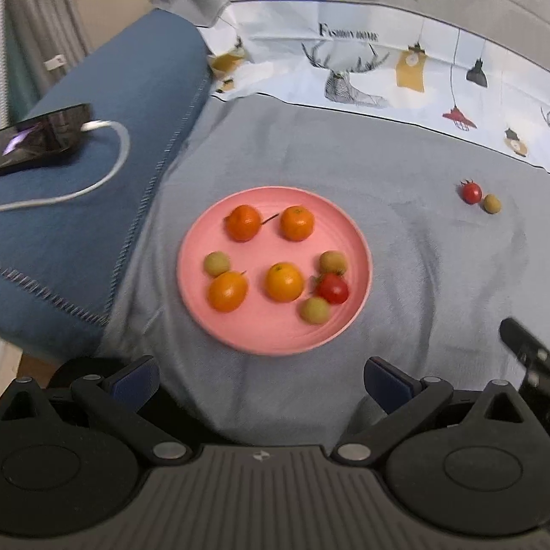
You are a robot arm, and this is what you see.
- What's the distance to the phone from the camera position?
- 222 millimetres
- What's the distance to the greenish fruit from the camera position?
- 365 millimetres
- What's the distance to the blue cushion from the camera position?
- 232 millimetres
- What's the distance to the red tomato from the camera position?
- 306 millimetres
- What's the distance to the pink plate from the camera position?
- 305 millimetres
